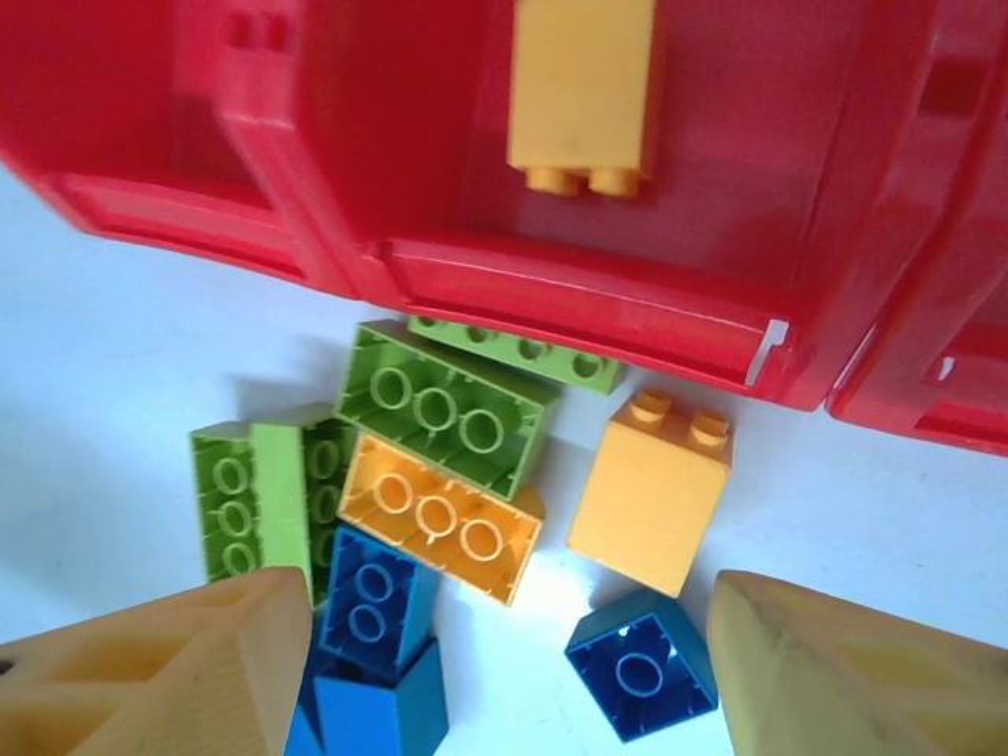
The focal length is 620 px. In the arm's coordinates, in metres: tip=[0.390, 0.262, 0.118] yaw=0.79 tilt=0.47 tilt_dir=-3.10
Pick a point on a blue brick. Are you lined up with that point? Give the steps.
Blue brick: at (638, 654)
Where the gripper would land: (604, 471)
Offset right in the image: about 0.010 m
Offset up in the image: about -0.054 m
Image right, in the arm's axes = (cos(yaw), sin(yaw)) = (cos(0.79), sin(0.79)) = (0.704, 0.710)
Image up, in the arm's axes = (-sin(yaw), cos(yaw)) = (-0.710, 0.704)
Move = offset right * image right + offset up * image up = 0.010 * (0.704, 0.710) + (-0.054) * (-0.710, 0.704) = (0.045, -0.031) m
New position = tip + move = (0.390, 0.262) + (0.045, -0.031) = (0.435, 0.231) m
Length of the move = sqrt(0.045^2 + (-0.031)^2) = 0.055 m
Lined up (within 0.02 m)? 0.055 >= 0.02, so no
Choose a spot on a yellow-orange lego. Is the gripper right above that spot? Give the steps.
Yellow-orange lego: at (663, 463)
Where the gripper would land: (604, 471)
Offset right in the image: about 0.016 m
Offset up in the image: about 0.004 m
Image right, in the arm's axes = (cos(yaw), sin(yaw)) = (cos(0.79), sin(0.79)) = (0.704, 0.710)
Image up, in the arm's axes = (-sin(yaw), cos(yaw)) = (-0.710, 0.704)
Move = offset right * image right + offset up * image up = 0.016 * (0.704, 0.710) + 0.004 * (-0.710, 0.704) = (0.008, 0.014) m
New position = tip + move = (0.390, 0.262) + (0.008, 0.014) = (0.398, 0.276) m
Length of the move = sqrt(0.008^2 + 0.014^2) = 0.016 m
Lined up (within 0.02 m)? 0.016 < 0.02, so yes
